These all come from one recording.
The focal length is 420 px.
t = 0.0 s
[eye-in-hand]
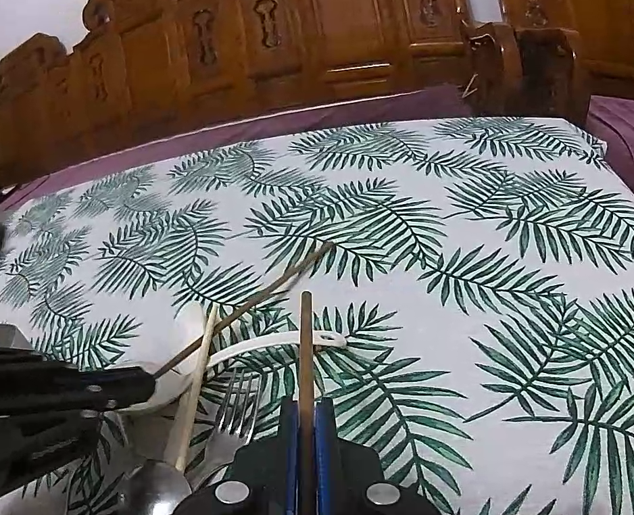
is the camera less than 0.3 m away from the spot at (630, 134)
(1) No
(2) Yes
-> (1)
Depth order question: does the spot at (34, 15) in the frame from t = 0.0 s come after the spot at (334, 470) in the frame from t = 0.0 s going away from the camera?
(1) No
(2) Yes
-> (2)
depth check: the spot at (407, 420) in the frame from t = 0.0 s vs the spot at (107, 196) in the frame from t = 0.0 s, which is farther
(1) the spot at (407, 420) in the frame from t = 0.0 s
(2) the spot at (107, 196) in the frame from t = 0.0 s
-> (2)
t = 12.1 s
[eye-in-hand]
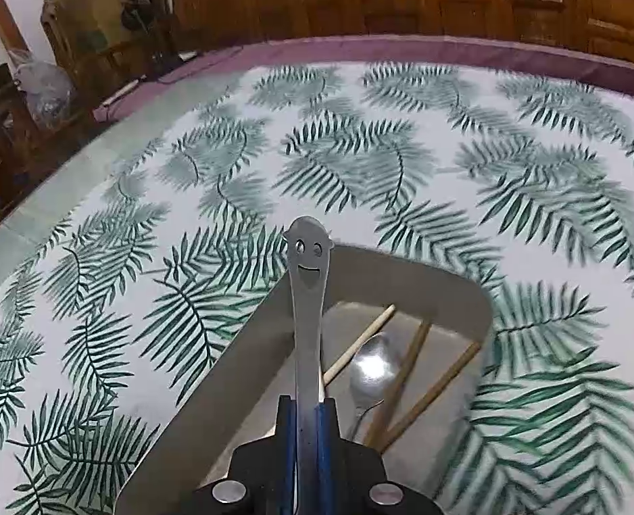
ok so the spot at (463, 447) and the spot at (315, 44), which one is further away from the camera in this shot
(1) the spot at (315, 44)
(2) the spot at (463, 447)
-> (1)
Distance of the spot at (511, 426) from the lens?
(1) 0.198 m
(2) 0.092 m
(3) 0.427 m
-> (1)
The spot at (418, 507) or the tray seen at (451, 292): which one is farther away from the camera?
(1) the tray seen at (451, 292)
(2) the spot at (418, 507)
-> (1)
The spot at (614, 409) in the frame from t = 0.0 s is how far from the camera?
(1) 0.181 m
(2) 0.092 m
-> (1)
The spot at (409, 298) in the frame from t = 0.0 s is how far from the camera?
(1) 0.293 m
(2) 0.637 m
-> (1)
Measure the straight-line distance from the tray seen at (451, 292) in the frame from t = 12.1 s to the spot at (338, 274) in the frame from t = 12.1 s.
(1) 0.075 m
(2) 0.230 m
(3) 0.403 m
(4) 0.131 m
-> (1)
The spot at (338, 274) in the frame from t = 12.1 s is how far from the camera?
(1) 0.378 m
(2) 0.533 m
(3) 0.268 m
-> (3)
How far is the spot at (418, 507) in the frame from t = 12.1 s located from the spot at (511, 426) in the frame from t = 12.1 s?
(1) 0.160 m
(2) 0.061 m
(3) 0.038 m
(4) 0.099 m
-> (1)
